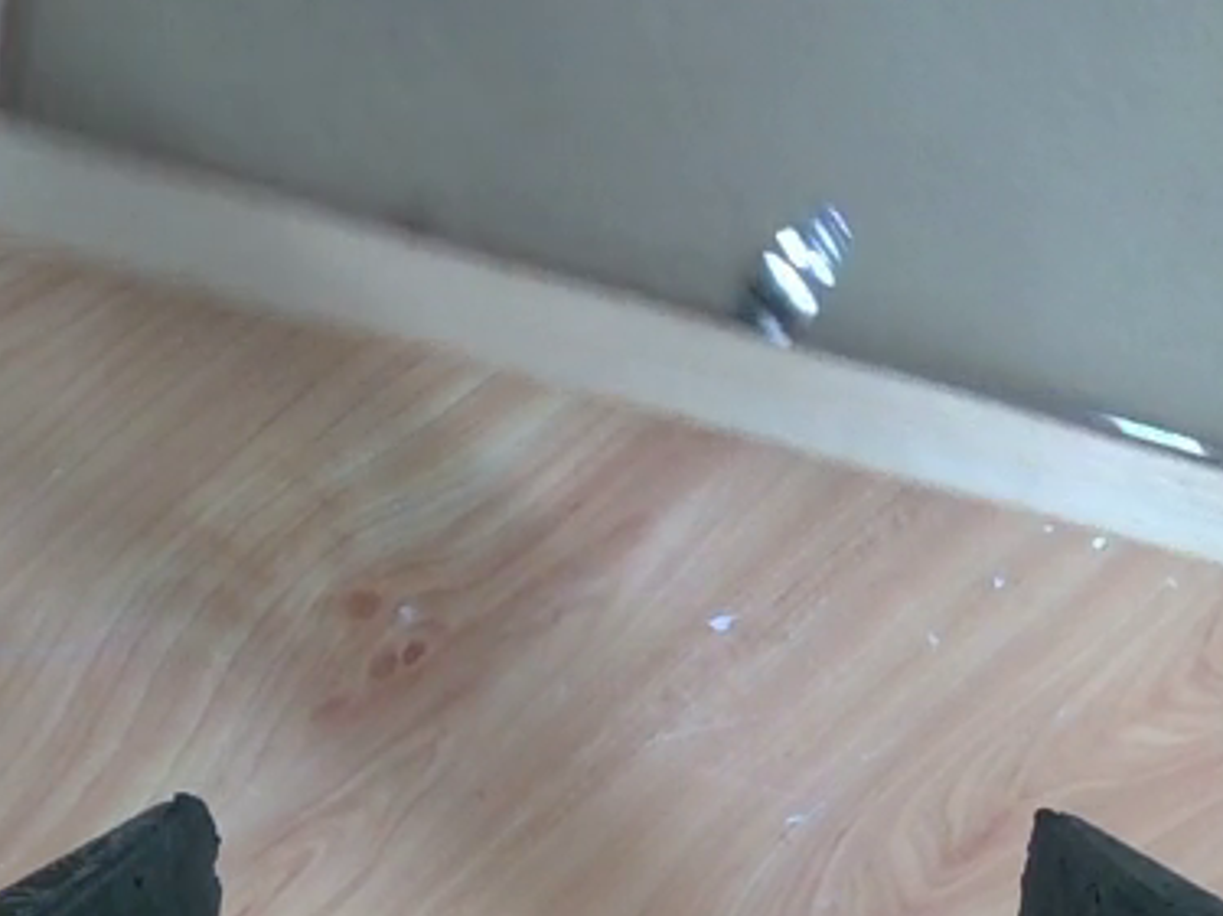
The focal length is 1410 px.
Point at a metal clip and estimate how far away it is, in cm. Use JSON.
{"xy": [797, 272], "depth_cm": 21.5}
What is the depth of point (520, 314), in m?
0.21
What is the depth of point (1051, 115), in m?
0.21
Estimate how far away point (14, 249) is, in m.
0.20
